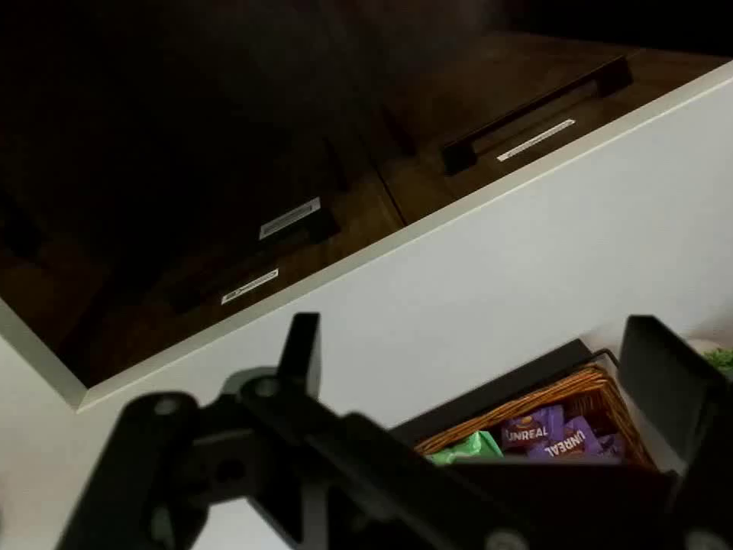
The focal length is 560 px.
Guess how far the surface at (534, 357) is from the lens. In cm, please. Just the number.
63.1

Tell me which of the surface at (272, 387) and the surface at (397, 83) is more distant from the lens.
surface at (397, 83)

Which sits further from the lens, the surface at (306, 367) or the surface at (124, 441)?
surface at (306, 367)

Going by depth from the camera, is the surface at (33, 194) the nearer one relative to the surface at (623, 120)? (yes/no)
No

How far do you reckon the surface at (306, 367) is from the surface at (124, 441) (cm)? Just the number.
4.3

